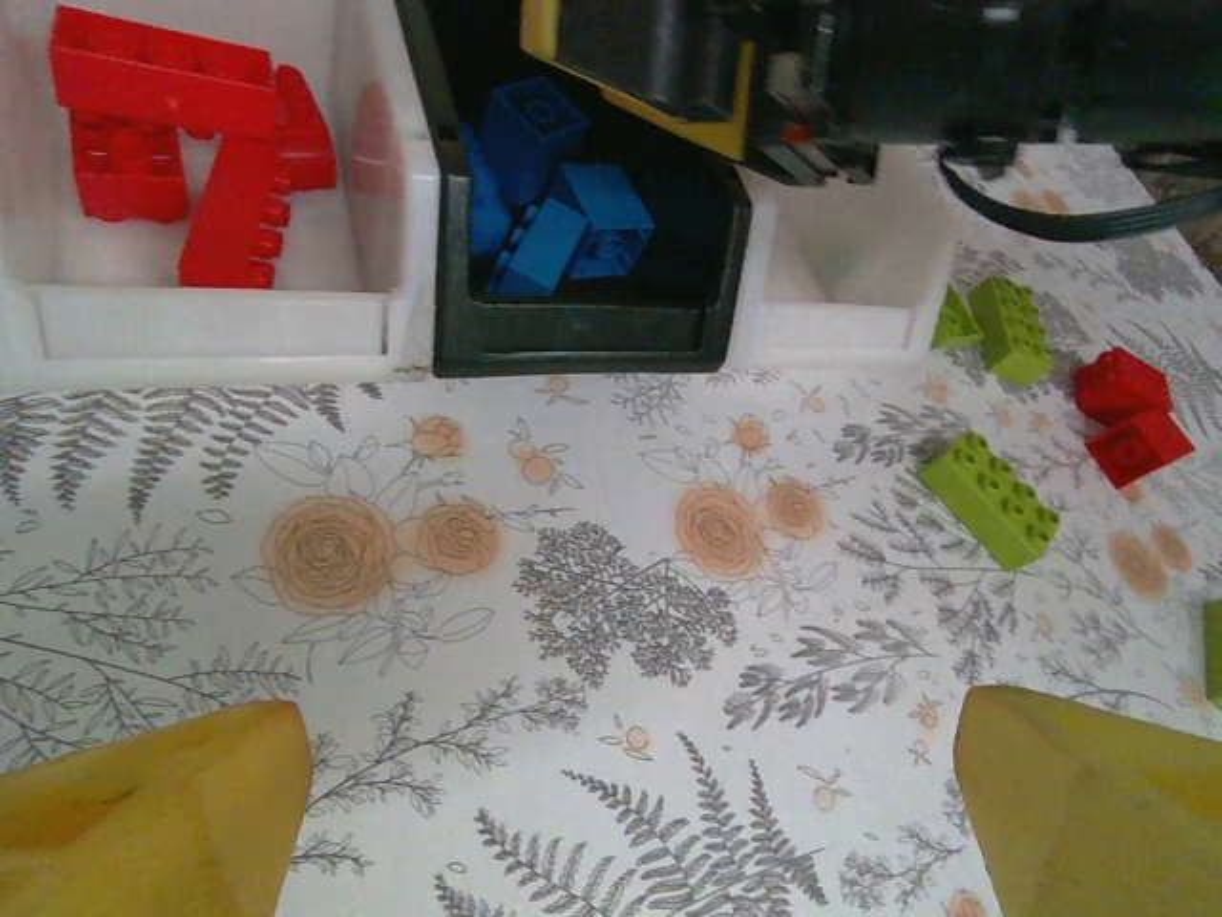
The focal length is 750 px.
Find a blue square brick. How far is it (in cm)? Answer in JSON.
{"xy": [545, 243], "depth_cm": 29.4}
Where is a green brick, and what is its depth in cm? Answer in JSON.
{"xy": [999, 507], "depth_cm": 34.6}
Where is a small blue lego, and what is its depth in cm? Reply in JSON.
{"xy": [600, 191], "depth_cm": 32.2}
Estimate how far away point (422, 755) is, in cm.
21.8
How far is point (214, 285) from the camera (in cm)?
23.3
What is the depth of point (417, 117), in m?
0.235
